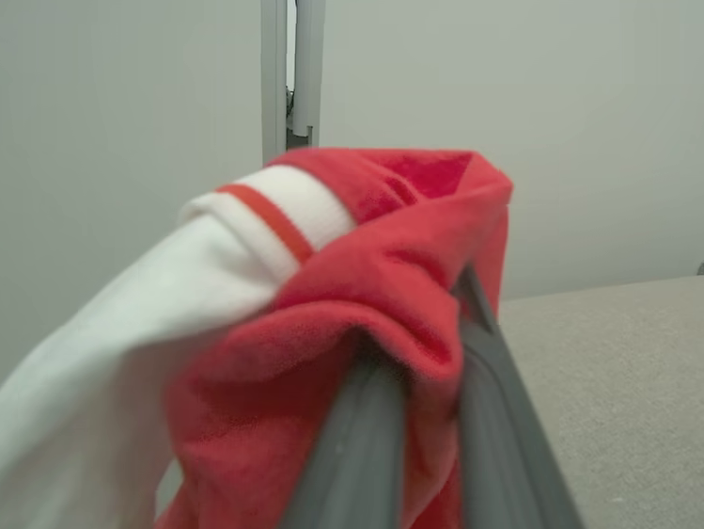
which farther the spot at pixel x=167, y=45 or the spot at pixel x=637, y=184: spot at pixel x=637, y=184
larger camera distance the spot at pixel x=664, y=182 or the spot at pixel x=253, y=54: spot at pixel x=664, y=182
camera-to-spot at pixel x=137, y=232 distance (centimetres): 65
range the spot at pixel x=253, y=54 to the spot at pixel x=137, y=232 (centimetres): 28
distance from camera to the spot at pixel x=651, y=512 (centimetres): 26
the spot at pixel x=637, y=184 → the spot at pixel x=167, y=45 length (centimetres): 90
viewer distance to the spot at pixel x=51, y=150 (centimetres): 58
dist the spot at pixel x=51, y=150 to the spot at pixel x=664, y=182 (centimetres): 110
